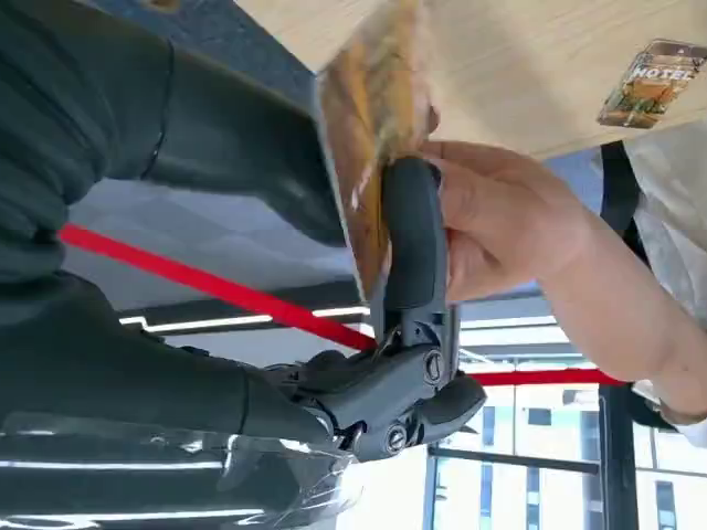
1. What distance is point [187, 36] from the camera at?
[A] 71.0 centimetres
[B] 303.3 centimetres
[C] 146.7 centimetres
[C] 146.7 centimetres
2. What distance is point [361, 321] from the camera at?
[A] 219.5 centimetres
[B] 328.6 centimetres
[B] 328.6 centimetres
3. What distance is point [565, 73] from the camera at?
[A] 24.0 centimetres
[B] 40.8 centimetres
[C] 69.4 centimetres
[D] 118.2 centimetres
[B] 40.8 centimetres
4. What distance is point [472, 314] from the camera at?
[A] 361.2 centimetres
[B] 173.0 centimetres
[A] 361.2 centimetres
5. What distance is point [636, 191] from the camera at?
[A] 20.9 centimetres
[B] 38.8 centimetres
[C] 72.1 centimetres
[C] 72.1 centimetres
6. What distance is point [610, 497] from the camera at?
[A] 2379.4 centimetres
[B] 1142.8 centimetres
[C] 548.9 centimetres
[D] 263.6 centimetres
[D] 263.6 centimetres
